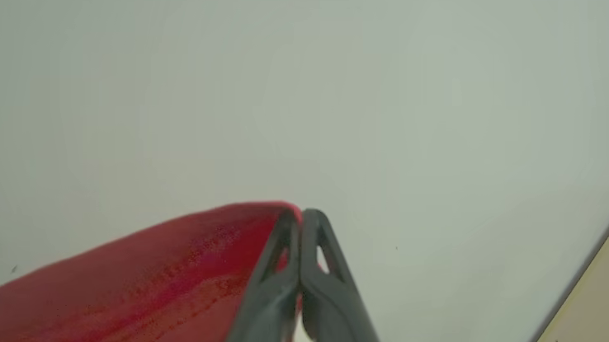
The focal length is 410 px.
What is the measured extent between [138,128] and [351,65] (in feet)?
0.773

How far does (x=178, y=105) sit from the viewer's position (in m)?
0.352

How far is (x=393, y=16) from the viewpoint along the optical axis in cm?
46.2

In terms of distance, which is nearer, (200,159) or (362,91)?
(200,159)

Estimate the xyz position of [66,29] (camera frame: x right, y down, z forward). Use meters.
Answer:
(-0.175, -0.105, 0.290)

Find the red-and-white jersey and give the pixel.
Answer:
[54,339]

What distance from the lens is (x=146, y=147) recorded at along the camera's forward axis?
35.0 centimetres

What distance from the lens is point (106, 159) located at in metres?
0.334

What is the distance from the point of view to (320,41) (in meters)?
0.416

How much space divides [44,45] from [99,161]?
97 millimetres

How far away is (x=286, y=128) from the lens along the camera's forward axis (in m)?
0.424

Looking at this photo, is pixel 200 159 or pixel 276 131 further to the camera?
pixel 276 131

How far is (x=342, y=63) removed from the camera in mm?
440

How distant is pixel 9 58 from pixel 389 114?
1.277 feet

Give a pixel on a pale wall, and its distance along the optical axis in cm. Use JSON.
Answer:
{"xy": [178, 18], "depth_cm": 33.0}

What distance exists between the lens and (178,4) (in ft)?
1.073

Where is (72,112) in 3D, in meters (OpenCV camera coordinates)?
(-0.183, -0.046, 0.310)

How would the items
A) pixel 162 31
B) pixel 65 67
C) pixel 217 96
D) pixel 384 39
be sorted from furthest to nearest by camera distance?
pixel 384 39 > pixel 217 96 > pixel 162 31 > pixel 65 67

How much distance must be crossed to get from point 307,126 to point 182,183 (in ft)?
0.477
